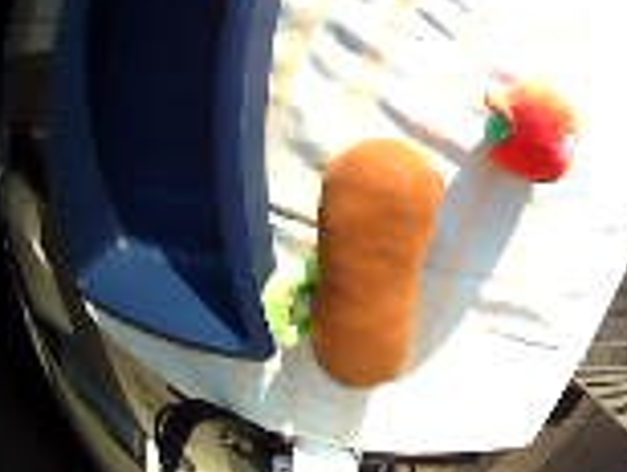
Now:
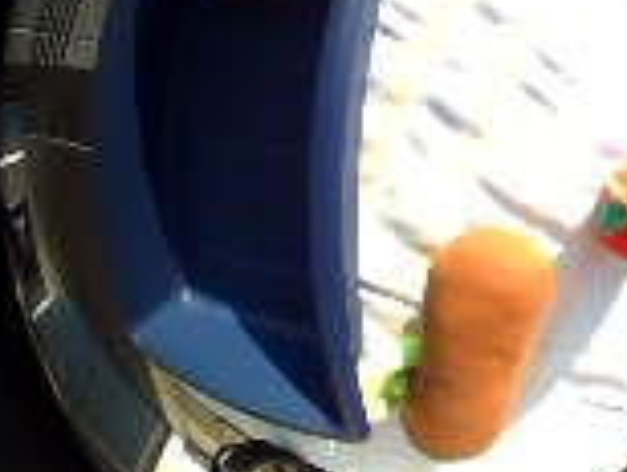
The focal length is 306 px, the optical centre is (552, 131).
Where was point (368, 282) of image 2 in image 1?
[277, 206]
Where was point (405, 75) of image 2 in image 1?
[313, 4]
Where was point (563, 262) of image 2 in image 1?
[460, 182]
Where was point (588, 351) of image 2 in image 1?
[493, 279]
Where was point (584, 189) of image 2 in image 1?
[478, 111]
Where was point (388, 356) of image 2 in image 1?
[293, 273]
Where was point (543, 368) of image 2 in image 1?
[451, 297]
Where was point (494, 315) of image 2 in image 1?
[378, 213]
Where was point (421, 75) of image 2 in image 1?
[328, 3]
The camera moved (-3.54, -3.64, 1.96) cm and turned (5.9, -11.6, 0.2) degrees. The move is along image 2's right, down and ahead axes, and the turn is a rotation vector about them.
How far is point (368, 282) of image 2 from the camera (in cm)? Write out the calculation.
Match in image 1: (277, 206)
Lens distortion: too large to triangulate
Depth ~ 20.4 cm
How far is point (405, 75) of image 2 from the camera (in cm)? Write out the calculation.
Match in image 1: (313, 4)
Lens distortion: too large to triangulate
Depth ~ 21.1 cm
